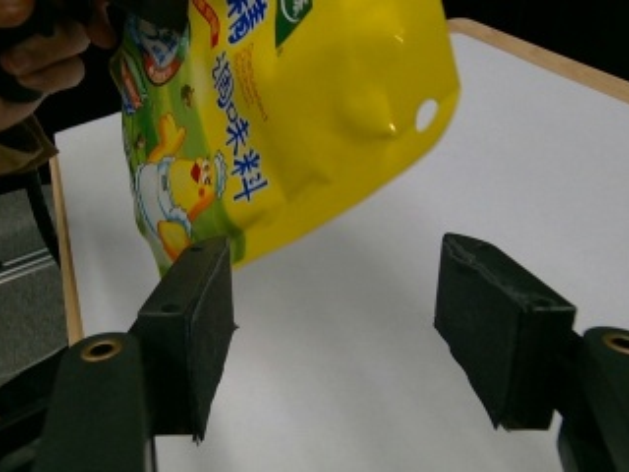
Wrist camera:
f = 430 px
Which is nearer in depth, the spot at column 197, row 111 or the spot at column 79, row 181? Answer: The spot at column 197, row 111.
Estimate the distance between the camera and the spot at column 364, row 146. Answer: About 128 millimeters.
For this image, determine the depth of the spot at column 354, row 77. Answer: About 123 millimeters.
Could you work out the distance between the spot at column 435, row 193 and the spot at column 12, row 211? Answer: About 1602 millimeters.
